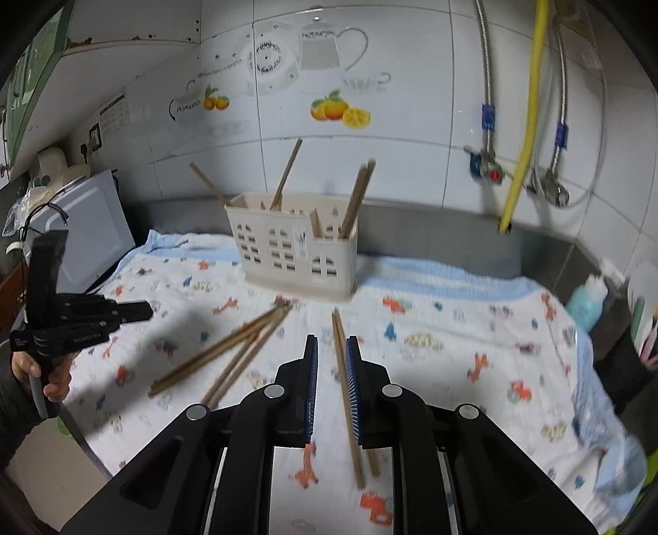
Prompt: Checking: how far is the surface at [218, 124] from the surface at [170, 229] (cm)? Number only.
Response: 31.1

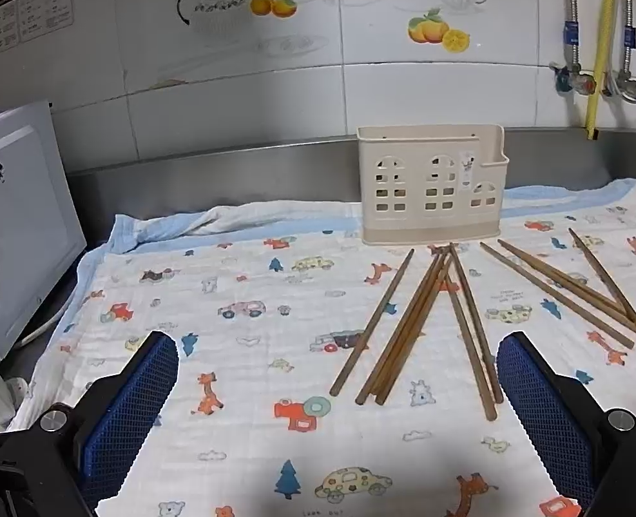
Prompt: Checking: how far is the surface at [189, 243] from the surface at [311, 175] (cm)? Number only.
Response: 20.6

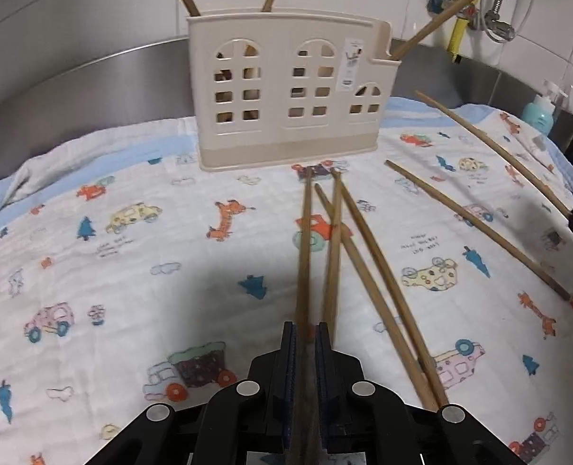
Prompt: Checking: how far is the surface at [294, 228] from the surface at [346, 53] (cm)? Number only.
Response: 15.5

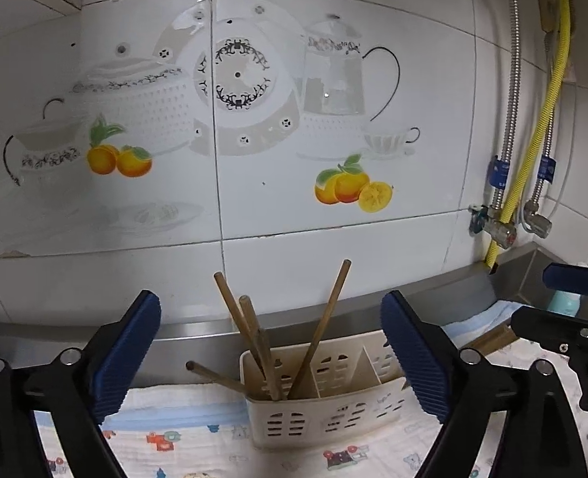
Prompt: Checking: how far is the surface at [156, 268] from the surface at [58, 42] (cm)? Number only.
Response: 25.7

